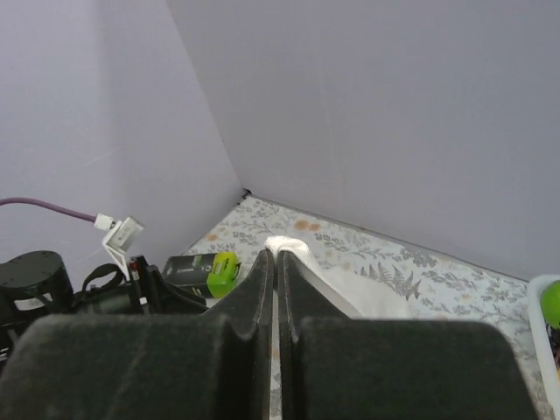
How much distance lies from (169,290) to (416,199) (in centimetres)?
54.0

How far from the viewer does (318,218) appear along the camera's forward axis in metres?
0.930

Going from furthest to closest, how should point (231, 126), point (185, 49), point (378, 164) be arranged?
1. point (231, 126)
2. point (185, 49)
3. point (378, 164)

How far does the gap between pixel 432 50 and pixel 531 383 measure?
533 millimetres

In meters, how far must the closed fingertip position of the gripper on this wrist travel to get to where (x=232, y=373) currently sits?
0.106

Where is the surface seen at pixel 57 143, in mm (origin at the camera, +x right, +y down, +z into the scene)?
(-458, -145, 699)

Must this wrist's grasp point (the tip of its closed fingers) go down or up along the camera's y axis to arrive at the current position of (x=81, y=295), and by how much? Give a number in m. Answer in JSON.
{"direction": "down", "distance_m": 0.073}

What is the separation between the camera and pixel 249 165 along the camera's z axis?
3.369 ft

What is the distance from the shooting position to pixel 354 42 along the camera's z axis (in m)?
0.588

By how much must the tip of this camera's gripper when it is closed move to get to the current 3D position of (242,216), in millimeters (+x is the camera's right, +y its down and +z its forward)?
(-109, -11, 869)

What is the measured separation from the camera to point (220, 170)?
1.051 meters

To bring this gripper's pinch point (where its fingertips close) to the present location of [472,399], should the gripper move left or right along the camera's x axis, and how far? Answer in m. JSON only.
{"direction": "right", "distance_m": 0.018}

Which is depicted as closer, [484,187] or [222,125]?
[484,187]

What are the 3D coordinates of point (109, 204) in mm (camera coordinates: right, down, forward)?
(-407, -23, 815)

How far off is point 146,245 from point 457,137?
30.44 inches

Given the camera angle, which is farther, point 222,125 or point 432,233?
point 222,125

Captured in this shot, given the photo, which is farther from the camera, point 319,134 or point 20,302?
point 319,134

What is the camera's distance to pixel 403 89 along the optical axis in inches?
23.23

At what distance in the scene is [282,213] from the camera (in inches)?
38.63

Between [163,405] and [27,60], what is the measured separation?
2.655ft

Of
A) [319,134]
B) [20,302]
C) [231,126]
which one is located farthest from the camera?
[231,126]

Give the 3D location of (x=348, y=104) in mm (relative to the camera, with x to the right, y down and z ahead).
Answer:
(135, -216, 678)

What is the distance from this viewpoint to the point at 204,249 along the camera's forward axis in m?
0.947

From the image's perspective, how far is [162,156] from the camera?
88.9 centimetres

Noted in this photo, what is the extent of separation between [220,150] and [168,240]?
0.303 meters

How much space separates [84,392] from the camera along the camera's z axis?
0.099 feet

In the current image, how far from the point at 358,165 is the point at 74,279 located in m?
0.705
